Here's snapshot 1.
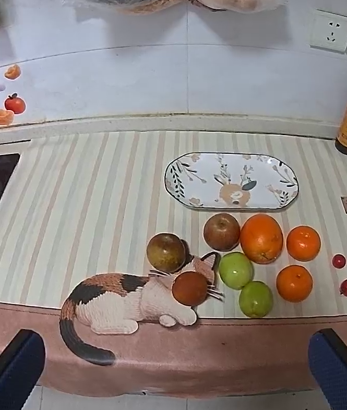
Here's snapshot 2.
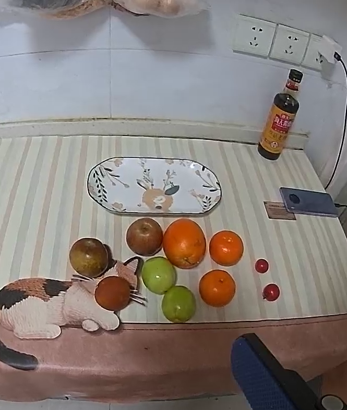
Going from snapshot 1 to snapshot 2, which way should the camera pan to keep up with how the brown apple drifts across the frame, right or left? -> left
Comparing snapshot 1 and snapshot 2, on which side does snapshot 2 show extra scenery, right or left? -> right
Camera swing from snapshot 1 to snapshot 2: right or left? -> right
